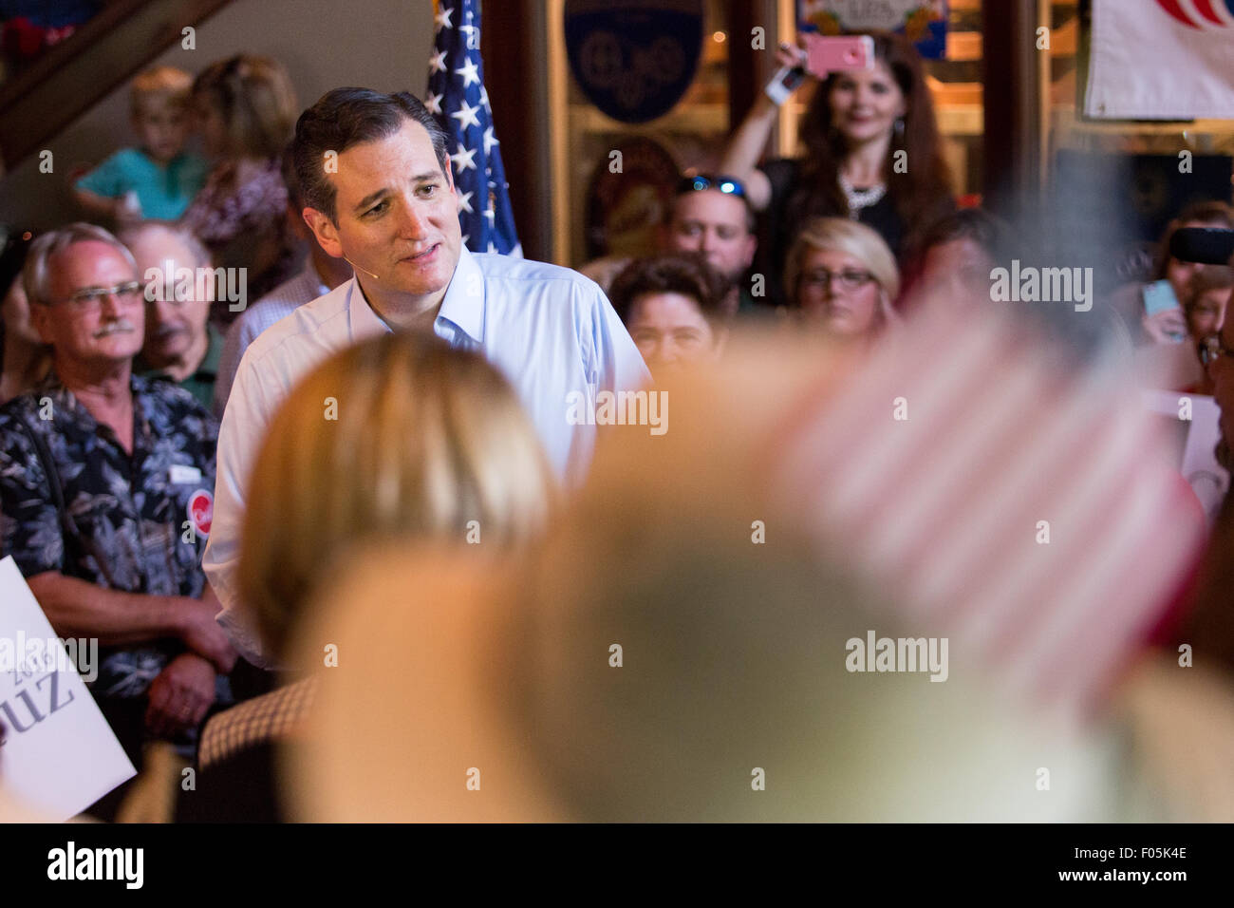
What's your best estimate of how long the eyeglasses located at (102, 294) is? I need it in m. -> 0.128 m
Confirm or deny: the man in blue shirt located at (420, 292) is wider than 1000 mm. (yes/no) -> No
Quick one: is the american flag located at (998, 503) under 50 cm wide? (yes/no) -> Yes
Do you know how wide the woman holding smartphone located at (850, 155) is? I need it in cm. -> 36.1 cm
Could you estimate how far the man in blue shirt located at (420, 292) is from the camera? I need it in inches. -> 95.7 in
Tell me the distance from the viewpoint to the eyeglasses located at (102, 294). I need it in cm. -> 276.8 cm
